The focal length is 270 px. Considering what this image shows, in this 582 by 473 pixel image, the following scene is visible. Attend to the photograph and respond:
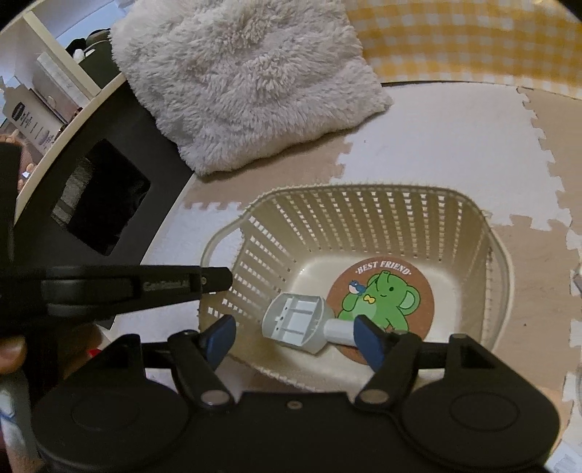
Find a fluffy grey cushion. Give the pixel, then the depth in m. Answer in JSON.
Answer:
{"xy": [247, 80], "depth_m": 0.299}

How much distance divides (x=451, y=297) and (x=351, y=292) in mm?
90

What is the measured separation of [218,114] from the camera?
0.332 m

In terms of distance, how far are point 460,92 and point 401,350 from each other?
434 millimetres

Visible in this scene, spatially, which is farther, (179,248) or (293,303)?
(179,248)

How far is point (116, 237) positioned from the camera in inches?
15.74

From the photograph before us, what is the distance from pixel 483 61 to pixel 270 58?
13.14 inches

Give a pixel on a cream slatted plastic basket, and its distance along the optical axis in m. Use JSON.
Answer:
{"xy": [364, 204], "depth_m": 0.198}

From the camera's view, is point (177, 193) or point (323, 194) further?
point (177, 193)

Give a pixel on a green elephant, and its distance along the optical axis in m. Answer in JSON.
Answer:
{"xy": [382, 298], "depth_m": 0.220}

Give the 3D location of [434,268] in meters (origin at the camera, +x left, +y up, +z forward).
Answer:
(-0.119, -0.014, 0.214)

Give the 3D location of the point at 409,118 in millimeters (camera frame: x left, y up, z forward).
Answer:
(-162, 194, 333)

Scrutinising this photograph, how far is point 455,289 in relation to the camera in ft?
0.654

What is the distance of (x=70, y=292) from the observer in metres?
0.075

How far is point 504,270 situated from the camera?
104 millimetres

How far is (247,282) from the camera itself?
0.233m

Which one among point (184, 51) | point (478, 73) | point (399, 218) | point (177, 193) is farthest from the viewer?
point (177, 193)

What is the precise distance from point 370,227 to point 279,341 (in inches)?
4.88

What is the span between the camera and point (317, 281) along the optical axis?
0.268m

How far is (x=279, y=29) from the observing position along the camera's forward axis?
25.4 centimetres
